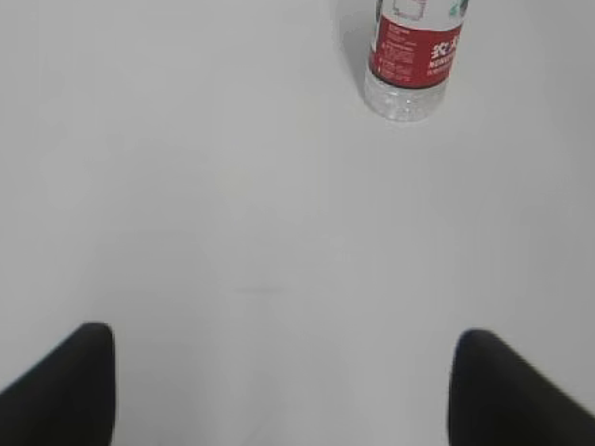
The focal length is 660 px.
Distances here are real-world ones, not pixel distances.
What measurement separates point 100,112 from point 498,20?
1.179 ft

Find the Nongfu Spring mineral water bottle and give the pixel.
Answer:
[425,27]

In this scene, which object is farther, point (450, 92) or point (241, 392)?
point (450, 92)

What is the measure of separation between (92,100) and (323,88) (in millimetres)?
183

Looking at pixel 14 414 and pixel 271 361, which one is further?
pixel 271 361

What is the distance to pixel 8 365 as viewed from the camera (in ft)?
1.206

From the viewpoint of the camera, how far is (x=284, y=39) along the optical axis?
57.6 centimetres

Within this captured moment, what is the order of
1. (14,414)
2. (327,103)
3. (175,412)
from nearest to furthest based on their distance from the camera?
(14,414) → (175,412) → (327,103)

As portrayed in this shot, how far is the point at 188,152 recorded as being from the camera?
479 mm

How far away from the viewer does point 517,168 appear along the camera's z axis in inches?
18.76

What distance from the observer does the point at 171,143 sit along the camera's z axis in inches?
19.03

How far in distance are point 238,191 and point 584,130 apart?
0.264m

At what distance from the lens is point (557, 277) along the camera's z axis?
1.365 feet

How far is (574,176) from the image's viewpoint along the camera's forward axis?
18.60 inches

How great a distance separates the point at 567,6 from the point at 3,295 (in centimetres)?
53.8

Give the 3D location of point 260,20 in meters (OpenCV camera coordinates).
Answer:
(-0.034, -0.183, 0.593)

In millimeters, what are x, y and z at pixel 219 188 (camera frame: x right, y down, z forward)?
(-54, -24, 457)

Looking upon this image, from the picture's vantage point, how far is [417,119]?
1.665 ft
